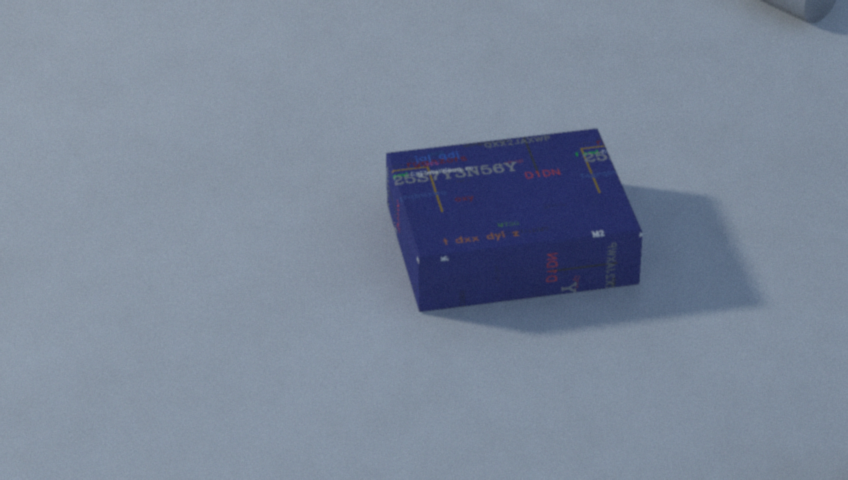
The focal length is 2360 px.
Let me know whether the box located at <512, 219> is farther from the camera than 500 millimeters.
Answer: Yes
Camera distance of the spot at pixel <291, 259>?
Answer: 923 millimeters
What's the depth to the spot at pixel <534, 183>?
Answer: 917 millimeters
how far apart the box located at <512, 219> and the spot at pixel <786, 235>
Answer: 115 millimeters
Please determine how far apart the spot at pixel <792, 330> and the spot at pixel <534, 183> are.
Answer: 115 millimeters
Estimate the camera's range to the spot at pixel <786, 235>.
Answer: 933 millimeters
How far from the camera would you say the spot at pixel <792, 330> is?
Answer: 887 millimeters
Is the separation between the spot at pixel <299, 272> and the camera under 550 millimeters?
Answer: No
